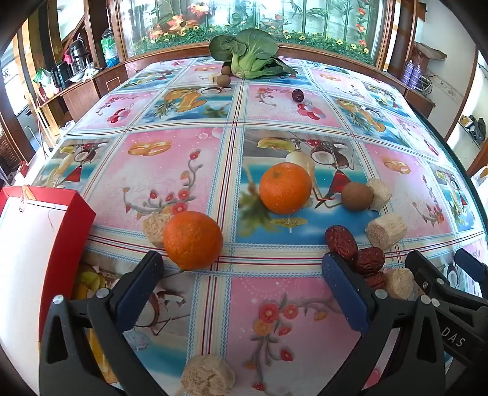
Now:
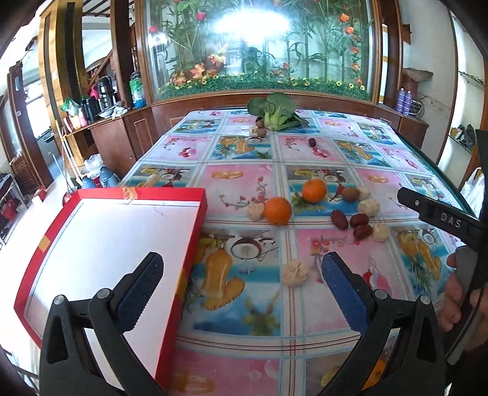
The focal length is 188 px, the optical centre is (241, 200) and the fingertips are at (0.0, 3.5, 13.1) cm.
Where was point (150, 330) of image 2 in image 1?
out of view
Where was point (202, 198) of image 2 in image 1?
[73, 205]
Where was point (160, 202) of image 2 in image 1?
[51, 205]
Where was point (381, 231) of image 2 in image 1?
[401, 285]
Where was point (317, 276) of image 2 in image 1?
[257, 378]
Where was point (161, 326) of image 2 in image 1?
out of view
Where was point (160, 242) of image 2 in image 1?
[34, 272]
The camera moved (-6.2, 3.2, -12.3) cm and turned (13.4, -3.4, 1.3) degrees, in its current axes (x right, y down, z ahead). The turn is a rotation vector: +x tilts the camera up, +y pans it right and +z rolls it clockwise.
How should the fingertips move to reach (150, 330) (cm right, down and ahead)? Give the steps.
Same point in image 1: out of view, so can't triangulate
Estimated depth ~ 11.7 cm
Right of the camera ~ -7.8 cm
Down from the camera ~ 11.1 cm
Offset = (right, down, depth) - fingertips = (-7.8, 11.1, 11.7) - (0.0, 3.5, 13.1) = (-7.8, 7.6, -1.4) cm
Between the fingers? no
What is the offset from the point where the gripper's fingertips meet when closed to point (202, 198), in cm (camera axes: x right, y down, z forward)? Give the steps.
Same point in image 1: (73, 205)
Lens distortion: too large to triangulate
Estimated depth ~ 21.0 cm
Right of the camera = (x - centre x) * depth / focal length = (202 - 241) * 21.0 / 188 = -4.4 cm
Down from the camera = (y - centre y) * depth / focal length = (198 - 200) * 21.0 / 188 = -0.2 cm
Offset = (right, down, depth) - fingertips = (-4.4, -0.2, 21.0) - (0.0, 3.5, 13.1) = (-4.4, -3.7, 7.9) cm
Between the fingers? no
